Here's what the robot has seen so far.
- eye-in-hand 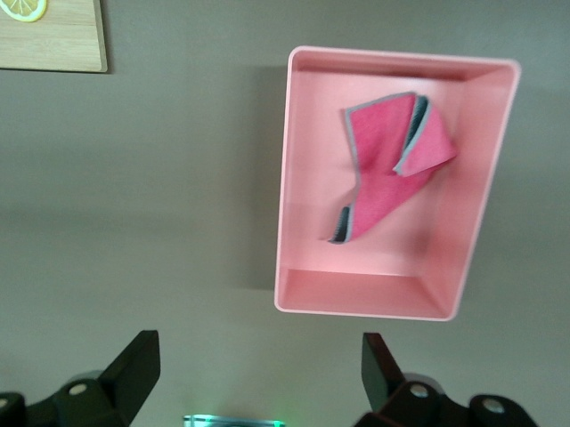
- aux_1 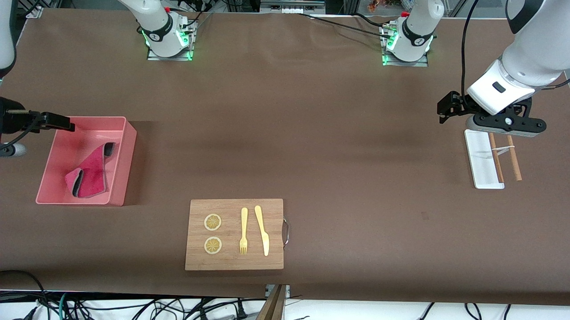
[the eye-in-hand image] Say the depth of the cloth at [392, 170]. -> 48.9 centimeters
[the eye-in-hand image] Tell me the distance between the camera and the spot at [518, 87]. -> 45.0 centimeters
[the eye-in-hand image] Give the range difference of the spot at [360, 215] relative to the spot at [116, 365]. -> 39.2 centimeters
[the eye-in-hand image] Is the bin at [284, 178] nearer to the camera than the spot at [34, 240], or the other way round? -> the bin at [284, 178]
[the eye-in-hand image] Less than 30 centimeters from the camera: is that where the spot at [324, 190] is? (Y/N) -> N
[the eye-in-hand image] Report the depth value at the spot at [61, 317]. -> 58.8 centimeters
